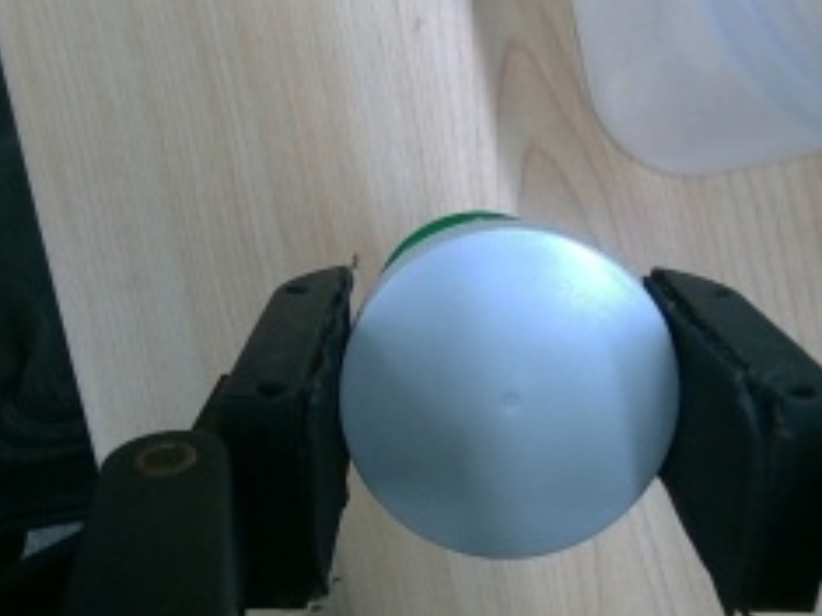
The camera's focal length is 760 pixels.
[request] The round silvery-white cap at 508,372 is how far from the camera?
[reply] I'd estimate 8.6 centimetres.
[request] Measured side to side, is the round silvery-white cap at 508,372 larger than 5.4 centimetres?
[reply] No.
